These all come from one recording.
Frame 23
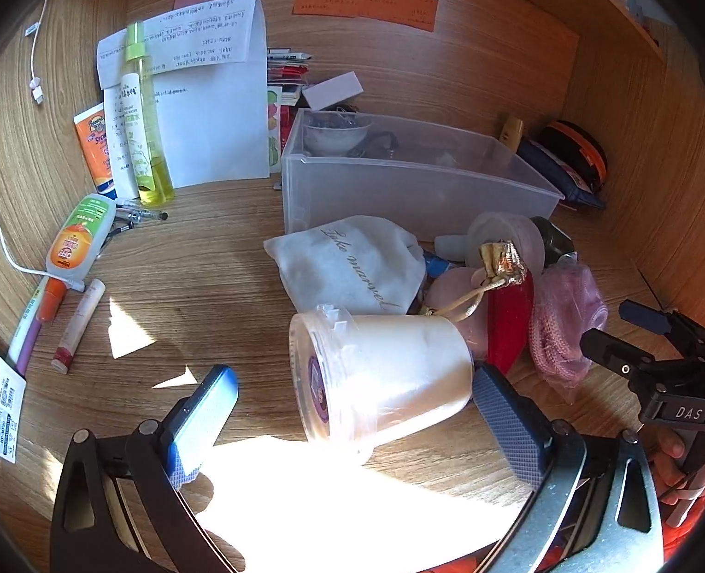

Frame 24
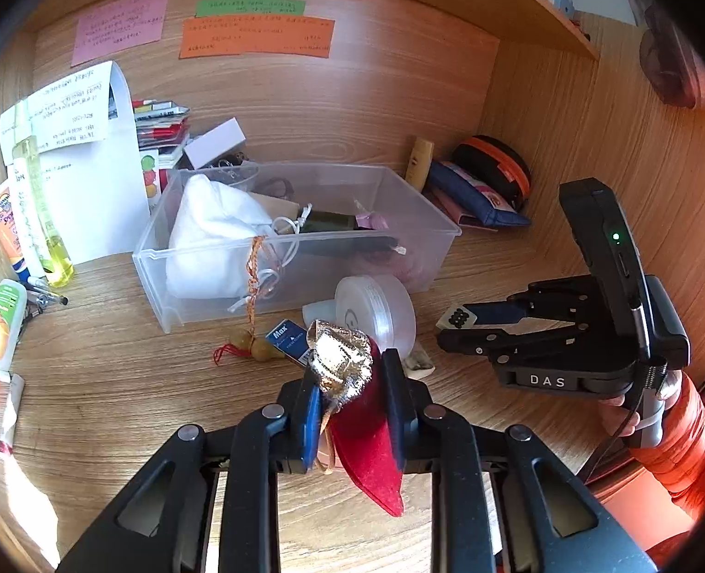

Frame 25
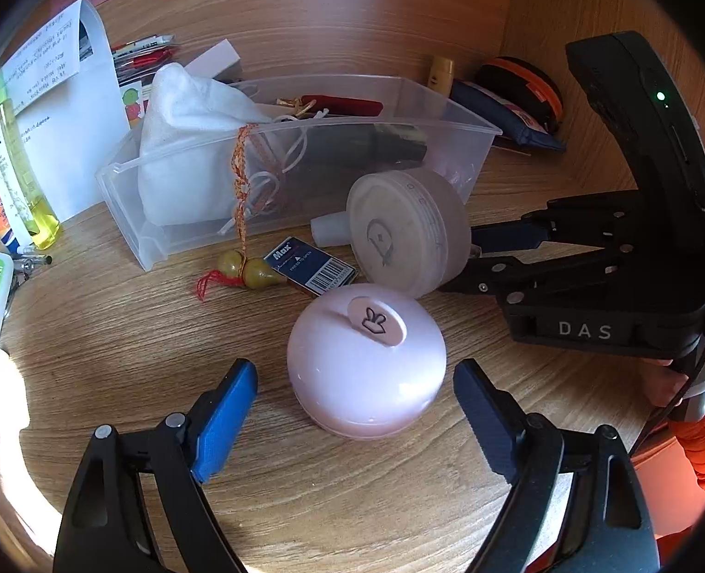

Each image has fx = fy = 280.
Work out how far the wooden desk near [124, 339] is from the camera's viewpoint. 122 millimeters
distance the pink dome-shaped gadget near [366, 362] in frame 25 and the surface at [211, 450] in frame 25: 56 millimeters
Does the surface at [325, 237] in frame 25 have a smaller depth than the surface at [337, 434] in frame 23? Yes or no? no
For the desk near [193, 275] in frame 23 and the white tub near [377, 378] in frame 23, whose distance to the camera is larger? the desk
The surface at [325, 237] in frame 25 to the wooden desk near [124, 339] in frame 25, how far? 138 millimeters
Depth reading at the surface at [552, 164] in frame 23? 344 millimeters
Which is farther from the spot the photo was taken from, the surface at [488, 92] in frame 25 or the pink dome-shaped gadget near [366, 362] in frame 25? the surface at [488, 92] in frame 25
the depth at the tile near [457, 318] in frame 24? 215 millimeters
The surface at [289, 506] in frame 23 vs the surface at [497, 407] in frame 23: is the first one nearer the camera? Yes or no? no
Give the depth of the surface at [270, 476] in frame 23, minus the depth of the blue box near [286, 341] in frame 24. -91 millimeters
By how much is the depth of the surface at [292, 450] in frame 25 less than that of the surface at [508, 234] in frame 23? 70 millimeters
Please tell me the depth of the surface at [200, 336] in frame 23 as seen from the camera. 161 millimeters
